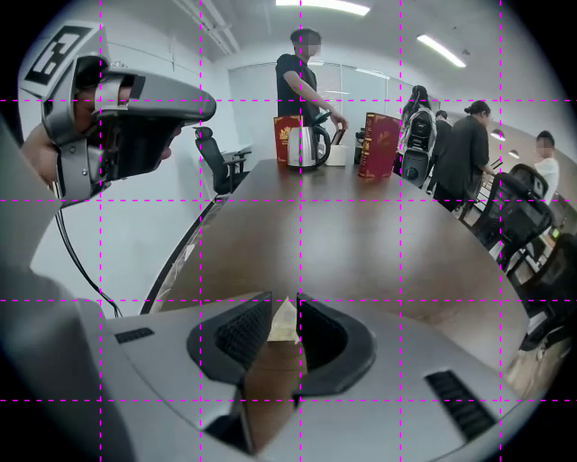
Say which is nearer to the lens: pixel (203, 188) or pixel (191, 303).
Pixel (191, 303) is closer to the camera.

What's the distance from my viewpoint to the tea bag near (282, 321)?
It's about 0.15 meters away.

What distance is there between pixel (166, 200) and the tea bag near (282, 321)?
Best guess: 1.62 meters.

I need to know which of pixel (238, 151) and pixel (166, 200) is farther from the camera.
Pixel (238, 151), it's more distant.

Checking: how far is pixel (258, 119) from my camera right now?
Estimated at 2.30 meters.

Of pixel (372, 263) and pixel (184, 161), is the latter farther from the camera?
Yes.

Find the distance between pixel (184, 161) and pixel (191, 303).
My estimate is 1.88 meters.

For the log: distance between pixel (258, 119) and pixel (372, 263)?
Around 3.13 meters, point to point.

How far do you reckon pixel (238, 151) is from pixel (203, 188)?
Roughly 0.76 meters.

